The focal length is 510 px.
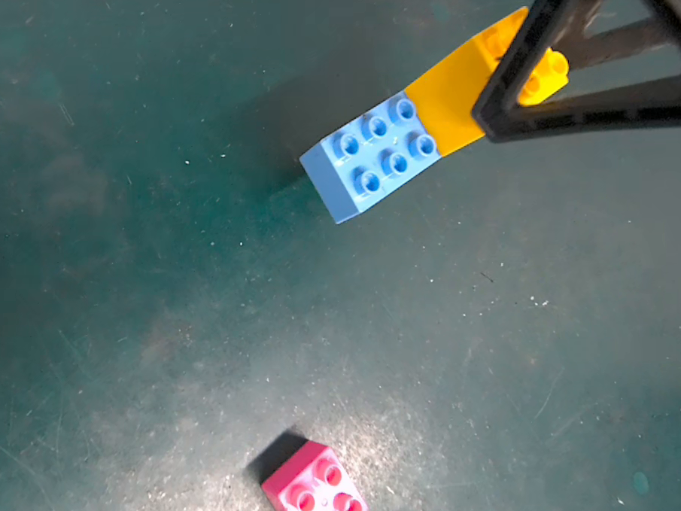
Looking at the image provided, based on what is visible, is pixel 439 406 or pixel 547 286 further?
pixel 547 286

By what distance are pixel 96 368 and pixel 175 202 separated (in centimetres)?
7.8

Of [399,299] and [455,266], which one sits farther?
[455,266]

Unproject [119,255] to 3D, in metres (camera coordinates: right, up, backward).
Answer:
(-0.096, 0.000, -0.205)

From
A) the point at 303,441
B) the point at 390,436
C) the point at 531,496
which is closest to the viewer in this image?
the point at 303,441

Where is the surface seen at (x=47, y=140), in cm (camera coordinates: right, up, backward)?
(-12.6, 4.8, -19.7)

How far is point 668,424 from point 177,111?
33.5 cm

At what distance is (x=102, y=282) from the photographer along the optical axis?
199mm

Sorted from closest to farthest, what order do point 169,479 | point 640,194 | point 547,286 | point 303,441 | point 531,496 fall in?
point 169,479
point 303,441
point 531,496
point 547,286
point 640,194

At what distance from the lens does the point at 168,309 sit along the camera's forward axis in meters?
0.212

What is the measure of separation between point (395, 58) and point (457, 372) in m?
0.164

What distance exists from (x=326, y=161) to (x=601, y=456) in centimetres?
23.6

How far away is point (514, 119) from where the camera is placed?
0.209m

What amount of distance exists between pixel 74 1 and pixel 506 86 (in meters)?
0.185

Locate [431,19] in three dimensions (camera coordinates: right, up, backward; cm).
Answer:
(4.8, 12.9, -32.4)

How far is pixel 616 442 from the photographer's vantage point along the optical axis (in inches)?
13.25

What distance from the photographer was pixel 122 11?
22.5 centimetres

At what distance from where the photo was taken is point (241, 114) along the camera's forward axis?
248 mm

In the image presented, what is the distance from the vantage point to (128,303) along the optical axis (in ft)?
0.666

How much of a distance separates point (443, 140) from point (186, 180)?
11.1cm

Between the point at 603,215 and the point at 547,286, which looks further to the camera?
the point at 603,215

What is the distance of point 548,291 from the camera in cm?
33.1

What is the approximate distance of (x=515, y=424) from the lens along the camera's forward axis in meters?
0.301
